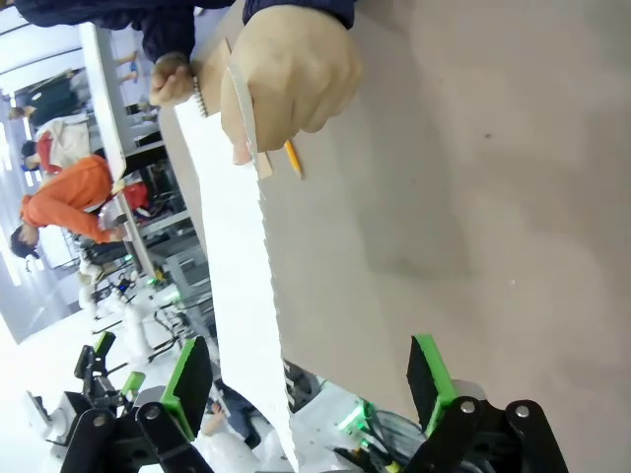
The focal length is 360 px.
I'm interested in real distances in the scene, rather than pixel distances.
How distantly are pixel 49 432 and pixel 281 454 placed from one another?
0.52 m

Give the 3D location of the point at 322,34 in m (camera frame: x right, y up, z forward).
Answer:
(0.005, 0.129, 0.193)

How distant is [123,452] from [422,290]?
0.30 metres

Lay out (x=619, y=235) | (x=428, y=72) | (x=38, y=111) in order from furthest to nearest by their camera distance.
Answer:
(x=38, y=111) > (x=428, y=72) > (x=619, y=235)

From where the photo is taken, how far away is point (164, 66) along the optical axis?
1.607 feet

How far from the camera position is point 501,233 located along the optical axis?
24.5 cm

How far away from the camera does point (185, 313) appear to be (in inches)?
90.18

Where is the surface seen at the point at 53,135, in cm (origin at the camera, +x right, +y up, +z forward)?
(-256.7, 109.0, 274.3)

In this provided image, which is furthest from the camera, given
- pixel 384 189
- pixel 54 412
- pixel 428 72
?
pixel 54 412

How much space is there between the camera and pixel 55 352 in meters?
3.17

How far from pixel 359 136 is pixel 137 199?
339.0cm

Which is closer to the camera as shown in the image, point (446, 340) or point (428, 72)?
point (428, 72)

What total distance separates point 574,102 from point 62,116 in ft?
13.77

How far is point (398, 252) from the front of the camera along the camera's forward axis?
342 mm

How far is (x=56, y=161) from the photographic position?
2758mm

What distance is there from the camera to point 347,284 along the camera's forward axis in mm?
431

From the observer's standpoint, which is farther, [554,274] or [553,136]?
[554,274]

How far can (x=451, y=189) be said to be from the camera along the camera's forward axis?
26.6 centimetres

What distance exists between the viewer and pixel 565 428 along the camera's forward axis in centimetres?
24.3

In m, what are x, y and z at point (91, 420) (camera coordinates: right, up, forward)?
(-0.065, -0.051, 0.081)

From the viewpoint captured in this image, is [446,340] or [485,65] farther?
[446,340]

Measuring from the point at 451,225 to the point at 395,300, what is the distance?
12.0 centimetres

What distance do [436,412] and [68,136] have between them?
3868mm
